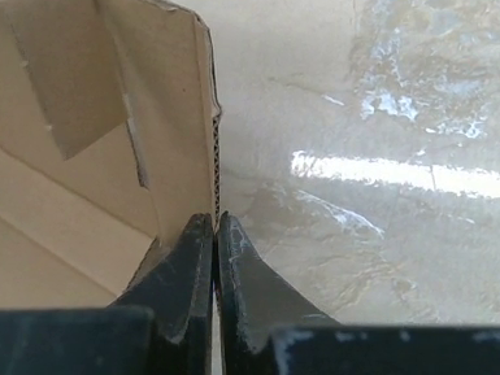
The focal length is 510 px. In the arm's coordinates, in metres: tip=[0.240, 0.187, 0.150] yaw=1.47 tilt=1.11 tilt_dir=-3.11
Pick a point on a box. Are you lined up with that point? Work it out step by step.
Box: pixel (7, 188)
Going straight down, the gripper lands at: (281, 250)
Gap right in the picture ≈ -0.128 m
Gap up in the picture ≈ 0.028 m
Picture right, in the arm's axes = (cos(yaw), sin(yaw)) = (cos(1.47), sin(1.47)) = (0.101, 0.995)
Picture up, in the arm's axes = (-sin(yaw), cos(yaw)) = (-0.995, 0.101)
Move = gap right × picture right + gap up × picture up = -0.128 × (0.101, 0.995) + 0.028 × (-0.995, 0.101) = (-0.041, -0.125) m
New position = tip + move = (0.240, 0.187) + (-0.041, -0.125) = (0.199, 0.062) m
Length of the move = √((-0.041)² + (-0.125)²) = 0.132 m
Lined up (within 0.02 m)? 0.132 ≥ 0.02, so no
